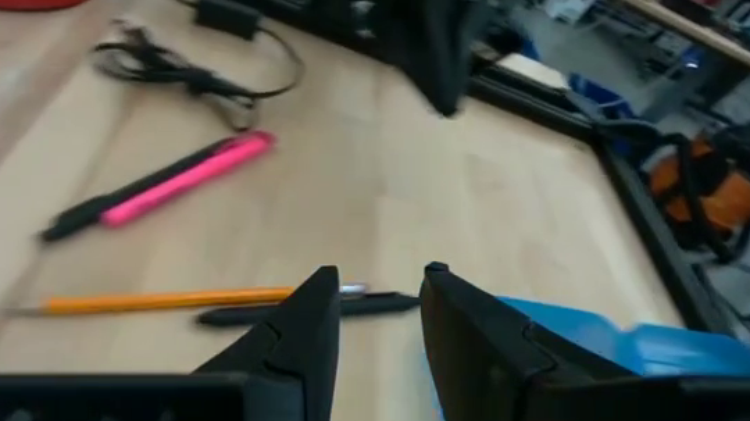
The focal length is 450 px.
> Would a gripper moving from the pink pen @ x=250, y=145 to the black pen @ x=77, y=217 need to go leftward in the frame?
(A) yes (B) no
(A) yes
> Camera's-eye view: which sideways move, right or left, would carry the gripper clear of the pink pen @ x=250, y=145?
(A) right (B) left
(A) right
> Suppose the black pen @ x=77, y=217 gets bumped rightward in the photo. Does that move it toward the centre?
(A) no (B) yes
(B) yes
